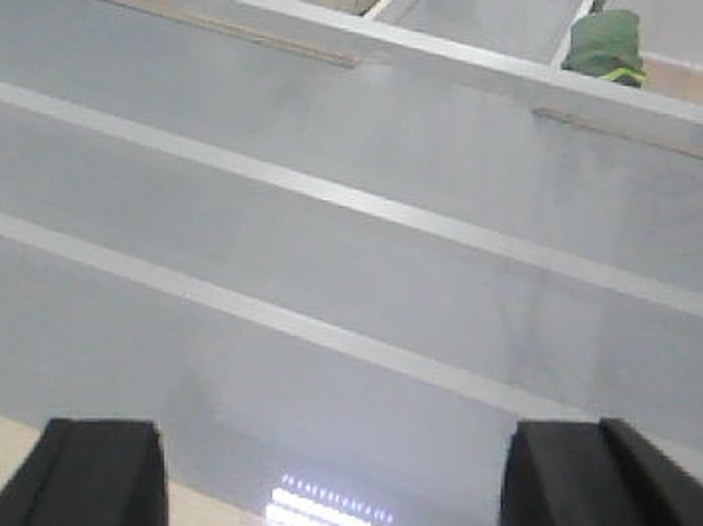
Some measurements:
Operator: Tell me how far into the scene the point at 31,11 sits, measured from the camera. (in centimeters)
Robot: 38.6 cm from the camera.
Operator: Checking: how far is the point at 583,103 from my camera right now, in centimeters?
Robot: Roughly 32.7 cm.
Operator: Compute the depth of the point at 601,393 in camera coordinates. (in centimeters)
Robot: Around 40.1 cm.
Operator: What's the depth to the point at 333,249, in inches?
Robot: That's 15.3 in.
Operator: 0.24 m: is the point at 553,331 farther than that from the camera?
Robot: yes
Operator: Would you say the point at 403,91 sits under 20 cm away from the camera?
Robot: no
